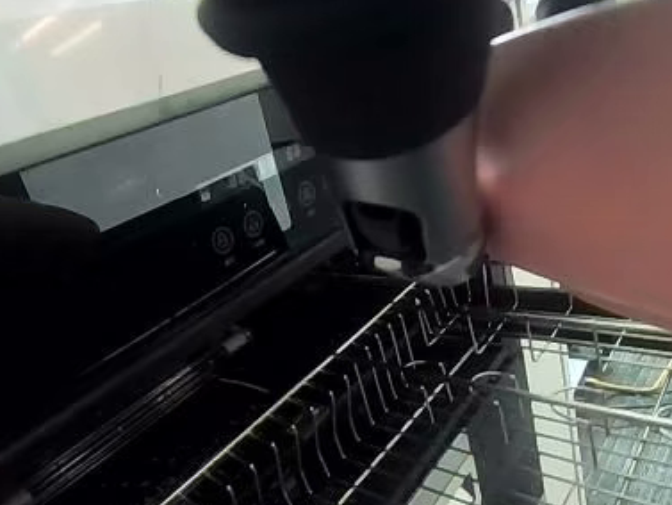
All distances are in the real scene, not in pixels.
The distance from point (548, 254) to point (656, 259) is 15 millimetres.
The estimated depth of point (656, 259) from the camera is 82 millimetres.
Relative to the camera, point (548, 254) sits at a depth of 93 millimetres.
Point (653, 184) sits 79 millimetres from the camera.
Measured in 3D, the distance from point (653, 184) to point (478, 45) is 33 millimetres.
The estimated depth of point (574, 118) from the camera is 83 millimetres.
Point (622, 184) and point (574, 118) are 11 millimetres apart.
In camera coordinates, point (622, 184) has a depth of 81 millimetres.
